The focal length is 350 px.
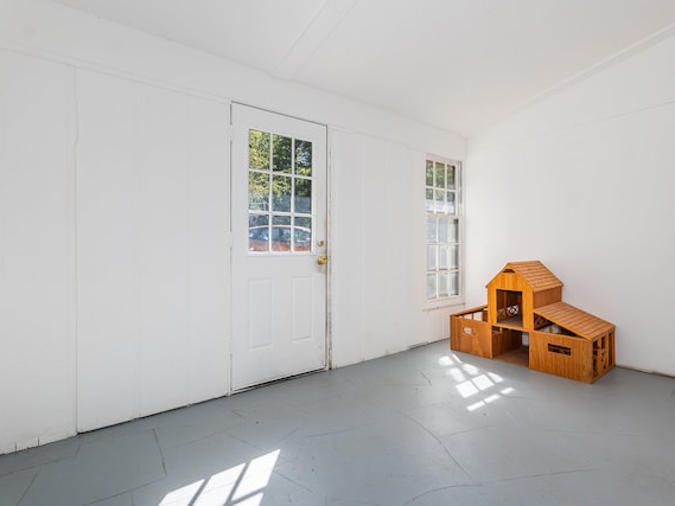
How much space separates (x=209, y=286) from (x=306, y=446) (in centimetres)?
139

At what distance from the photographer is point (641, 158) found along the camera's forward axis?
3329 millimetres

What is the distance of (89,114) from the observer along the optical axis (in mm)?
2334

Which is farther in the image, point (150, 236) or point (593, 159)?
point (593, 159)

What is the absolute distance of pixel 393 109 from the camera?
12.8 ft

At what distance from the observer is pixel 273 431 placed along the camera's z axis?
228 centimetres

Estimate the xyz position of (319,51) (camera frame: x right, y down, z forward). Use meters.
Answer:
(-0.14, -1.64, 2.87)

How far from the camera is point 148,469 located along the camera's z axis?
6.27 ft

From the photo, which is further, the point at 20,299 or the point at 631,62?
the point at 631,62

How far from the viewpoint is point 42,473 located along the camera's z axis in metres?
1.90

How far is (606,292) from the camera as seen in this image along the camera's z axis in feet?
11.7

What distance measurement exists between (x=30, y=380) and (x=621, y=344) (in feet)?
15.9

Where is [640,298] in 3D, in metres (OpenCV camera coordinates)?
(2.94, 0.44, 3.35)

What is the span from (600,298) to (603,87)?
85.6 inches

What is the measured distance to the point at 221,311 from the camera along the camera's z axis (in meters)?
2.84

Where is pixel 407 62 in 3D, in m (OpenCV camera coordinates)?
(0.63, -1.71, 3.14)

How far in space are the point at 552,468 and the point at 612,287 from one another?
2.49m

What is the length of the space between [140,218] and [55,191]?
0.48 m

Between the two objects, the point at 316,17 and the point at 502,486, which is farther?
the point at 316,17

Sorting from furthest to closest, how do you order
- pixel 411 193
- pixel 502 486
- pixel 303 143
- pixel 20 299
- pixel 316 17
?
1. pixel 411 193
2. pixel 303 143
3. pixel 316 17
4. pixel 20 299
5. pixel 502 486

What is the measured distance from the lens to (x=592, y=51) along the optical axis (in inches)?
126

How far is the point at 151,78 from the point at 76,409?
228 cm

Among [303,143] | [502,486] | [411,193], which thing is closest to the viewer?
[502,486]
